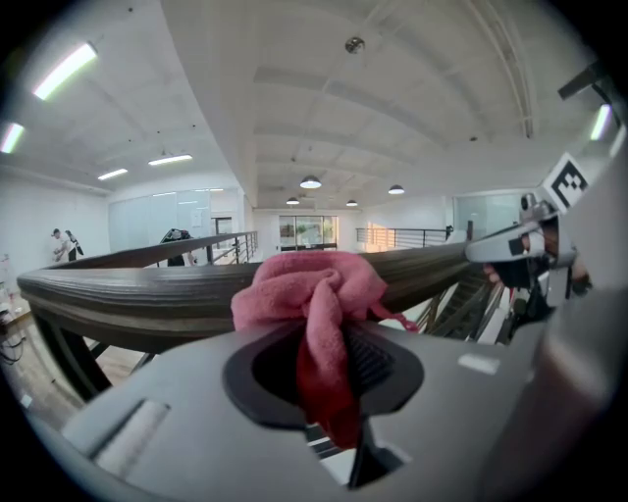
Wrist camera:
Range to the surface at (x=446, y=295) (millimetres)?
Roughly 2982 mm.
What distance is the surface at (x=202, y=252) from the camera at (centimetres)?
It's 370 cm away.
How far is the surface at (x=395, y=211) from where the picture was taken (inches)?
It's 238 in away.
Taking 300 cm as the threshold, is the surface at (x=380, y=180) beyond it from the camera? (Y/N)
Y.
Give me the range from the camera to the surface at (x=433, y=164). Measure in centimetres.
Its depth is about 391 cm.
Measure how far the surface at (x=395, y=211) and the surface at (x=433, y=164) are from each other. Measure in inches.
That's roughly 100 in.
